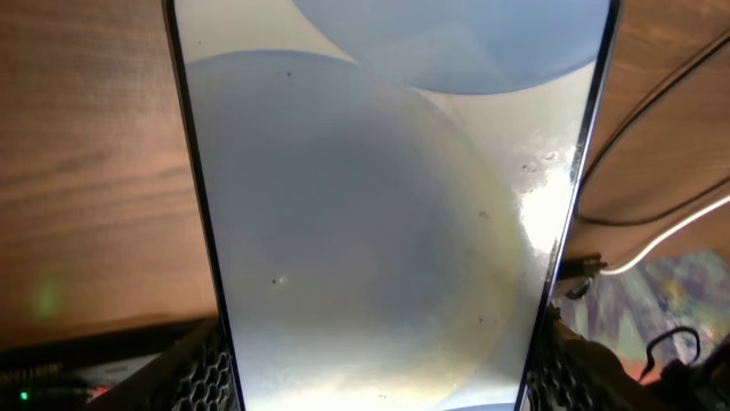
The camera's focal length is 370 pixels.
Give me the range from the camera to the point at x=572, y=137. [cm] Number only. 7.4
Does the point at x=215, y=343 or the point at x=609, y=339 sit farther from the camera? point at x=609, y=339
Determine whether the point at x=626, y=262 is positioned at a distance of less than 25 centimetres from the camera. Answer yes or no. No.
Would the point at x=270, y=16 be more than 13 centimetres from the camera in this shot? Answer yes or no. No.
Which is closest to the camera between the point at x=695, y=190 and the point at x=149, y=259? point at x=149, y=259
